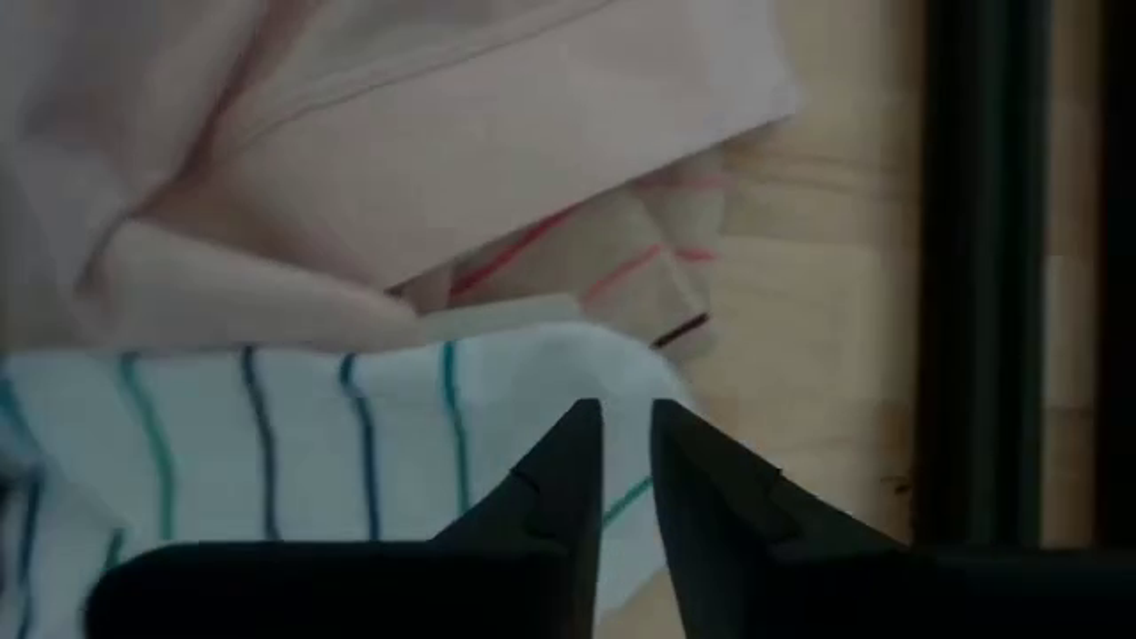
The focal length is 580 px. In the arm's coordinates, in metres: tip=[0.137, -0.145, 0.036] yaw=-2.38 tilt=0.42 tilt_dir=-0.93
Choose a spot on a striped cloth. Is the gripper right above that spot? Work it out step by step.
Striped cloth: pixel (251, 442)
Where the gripper would land: (617, 412)
Gap right in the picture ≈ -0.079 m
Gap up in the picture ≈ -0.008 m
Picture right, in the arm's axes = (cos(yaw), sin(yaw)) = (cos(-2.38), sin(-2.38)) = (-0.724, -0.690)
Picture up, in the arm's axes = (-sin(yaw), cos(yaw)) = (0.690, -0.724)
Move = gap right × picture right + gap up × picture up = -0.079 × (-0.724, -0.690) + (-0.008) × (0.690, -0.724) = (0.052, 0.060) m
New position = tip + move = (0.137, -0.145) + (0.052, 0.060) = (0.189, -0.085) m
Distance to move = √(0.052² + 0.060²) = 0.079 m
Lined up (within 0.02 m)? 0.079 ≥ 0.02, so no
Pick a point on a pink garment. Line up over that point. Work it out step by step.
Pink garment: pixel (274, 157)
Where the gripper would land: (617, 412)
Gap right in the picture ≈ -0.070 m
Gap up in the picture ≈ 0.051 m
Picture right, in the arm's axes = (cos(yaw), sin(yaw)) = (cos(-2.38), sin(-2.38)) = (-0.724, -0.690)
Picture up, in the arm's axes = (-sin(yaw), cos(yaw)) = (0.690, -0.724)
Move = gap right × picture right + gap up × picture up = -0.070 × (-0.724, -0.690) + 0.051 × (0.690, -0.724) = (0.086, 0.011) m
New position = tip + move = (0.137, -0.145) + (0.086, 0.011) = (0.223, -0.134) m
Distance to move = √(0.086² + 0.011²) = 0.087 m
Lined up before moving (within 0.02 m)? 0.087 ≥ 0.02, so no
